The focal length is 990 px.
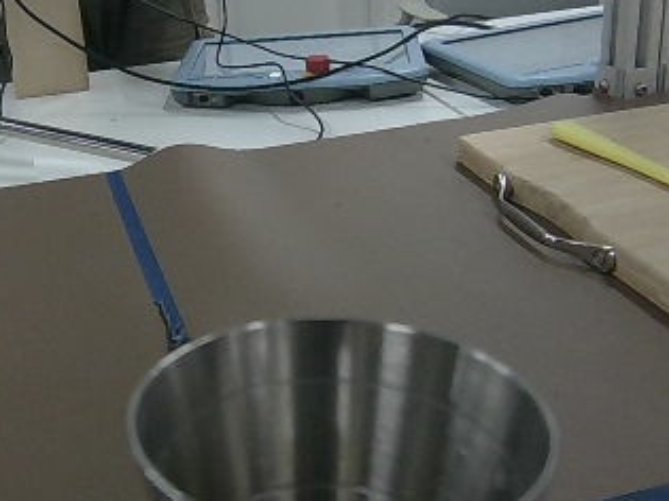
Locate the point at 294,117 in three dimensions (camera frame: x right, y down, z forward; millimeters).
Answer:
(-44, -145, 1076)

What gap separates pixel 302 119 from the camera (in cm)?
107.6

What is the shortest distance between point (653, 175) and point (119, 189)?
31.7cm

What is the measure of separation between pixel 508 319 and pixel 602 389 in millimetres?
64

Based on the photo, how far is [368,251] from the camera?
1.729ft

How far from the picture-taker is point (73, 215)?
1.919 feet

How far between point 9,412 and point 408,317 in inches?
7.19

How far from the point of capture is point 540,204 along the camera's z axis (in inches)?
21.73

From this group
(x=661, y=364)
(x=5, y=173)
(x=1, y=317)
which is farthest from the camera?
(x=5, y=173)

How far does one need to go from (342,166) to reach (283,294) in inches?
6.87

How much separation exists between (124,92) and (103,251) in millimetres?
708

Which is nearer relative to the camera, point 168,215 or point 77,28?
point 168,215

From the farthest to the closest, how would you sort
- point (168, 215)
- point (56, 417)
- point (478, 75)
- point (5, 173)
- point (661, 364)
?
point (478, 75) → point (5, 173) → point (168, 215) → point (661, 364) → point (56, 417)

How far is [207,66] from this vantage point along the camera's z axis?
117.9cm

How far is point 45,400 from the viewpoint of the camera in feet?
1.339

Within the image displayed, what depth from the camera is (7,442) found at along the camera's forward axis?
0.383m

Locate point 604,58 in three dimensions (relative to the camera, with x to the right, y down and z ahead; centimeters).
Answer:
(19.6, -14.1, 73.5)

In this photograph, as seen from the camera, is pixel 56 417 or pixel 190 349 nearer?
pixel 190 349

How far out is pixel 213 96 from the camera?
1123mm

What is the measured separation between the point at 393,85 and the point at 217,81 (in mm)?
201

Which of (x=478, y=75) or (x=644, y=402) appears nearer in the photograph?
(x=644, y=402)

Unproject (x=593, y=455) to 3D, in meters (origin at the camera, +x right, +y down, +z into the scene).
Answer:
(0.093, 0.074, 0.371)

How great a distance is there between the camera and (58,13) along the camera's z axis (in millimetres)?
1172
